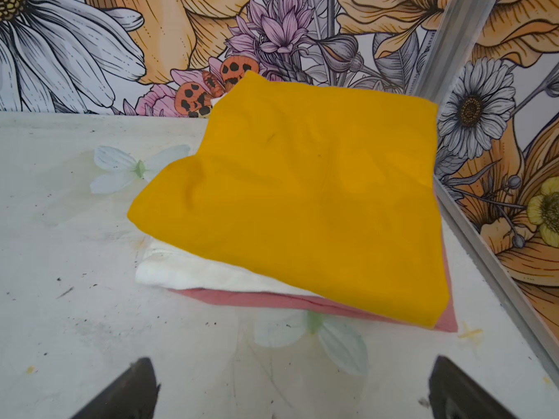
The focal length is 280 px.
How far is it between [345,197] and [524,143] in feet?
0.843

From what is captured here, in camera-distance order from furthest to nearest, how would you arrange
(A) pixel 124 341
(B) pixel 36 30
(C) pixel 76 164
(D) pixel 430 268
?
(B) pixel 36 30 > (C) pixel 76 164 > (A) pixel 124 341 > (D) pixel 430 268

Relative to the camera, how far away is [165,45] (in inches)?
14.70

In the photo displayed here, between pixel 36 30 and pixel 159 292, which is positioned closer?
pixel 159 292

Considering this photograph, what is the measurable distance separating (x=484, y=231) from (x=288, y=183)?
0.309 metres

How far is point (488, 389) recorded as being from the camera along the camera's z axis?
7.33 inches

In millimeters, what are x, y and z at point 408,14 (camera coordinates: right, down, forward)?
(176, -247, 372)

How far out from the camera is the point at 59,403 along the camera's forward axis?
16.7 centimetres

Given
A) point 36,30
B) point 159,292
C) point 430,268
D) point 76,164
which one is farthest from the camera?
point 36,30

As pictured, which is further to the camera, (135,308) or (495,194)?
(495,194)

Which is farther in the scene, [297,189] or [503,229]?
[503,229]

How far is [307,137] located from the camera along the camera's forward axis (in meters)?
0.231

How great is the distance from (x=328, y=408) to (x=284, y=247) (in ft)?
0.327

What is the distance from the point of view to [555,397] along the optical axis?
7.29 inches

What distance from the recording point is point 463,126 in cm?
38.6

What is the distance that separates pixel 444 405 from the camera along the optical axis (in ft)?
0.262

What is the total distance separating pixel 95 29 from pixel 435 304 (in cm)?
45.6

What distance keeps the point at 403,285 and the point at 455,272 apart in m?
0.125

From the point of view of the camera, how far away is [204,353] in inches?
7.55

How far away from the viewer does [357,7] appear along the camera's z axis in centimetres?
36.2

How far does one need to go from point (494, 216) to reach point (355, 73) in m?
0.267

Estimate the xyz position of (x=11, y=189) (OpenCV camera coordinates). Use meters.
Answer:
(-0.259, -0.019, 0.282)

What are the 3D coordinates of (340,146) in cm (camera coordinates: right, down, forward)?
(5.1, -4.8, 22.8)
